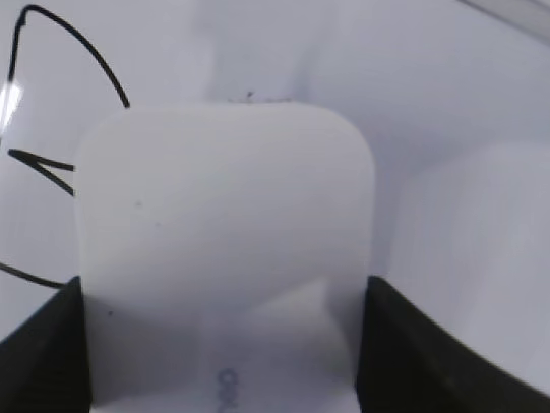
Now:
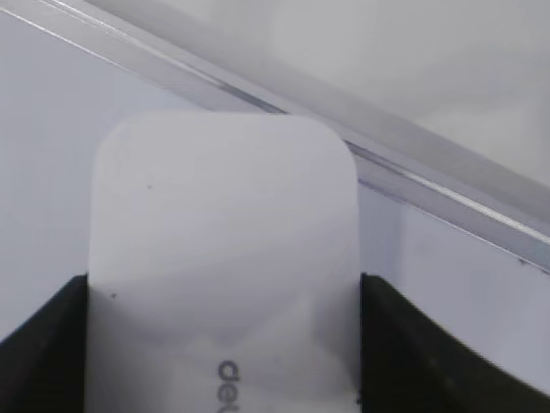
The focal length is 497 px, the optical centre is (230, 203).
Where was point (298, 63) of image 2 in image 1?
out of view
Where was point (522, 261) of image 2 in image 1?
out of view
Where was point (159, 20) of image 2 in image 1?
out of view
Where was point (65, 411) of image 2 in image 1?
on the gripper
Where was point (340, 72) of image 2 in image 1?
out of view
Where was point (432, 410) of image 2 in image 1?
on the gripper
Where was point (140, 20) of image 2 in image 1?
out of view
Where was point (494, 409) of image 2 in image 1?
on the gripper
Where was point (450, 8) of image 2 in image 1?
out of view
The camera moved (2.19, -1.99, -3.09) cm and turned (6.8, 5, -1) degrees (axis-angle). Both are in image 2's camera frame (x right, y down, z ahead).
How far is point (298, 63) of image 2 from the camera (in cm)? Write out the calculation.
In image 1: out of view, so can't triangulate
Depth ≈ 20.5 cm
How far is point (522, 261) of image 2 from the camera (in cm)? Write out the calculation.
In image 1: out of view, so can't triangulate
Depth ≈ 20.4 cm
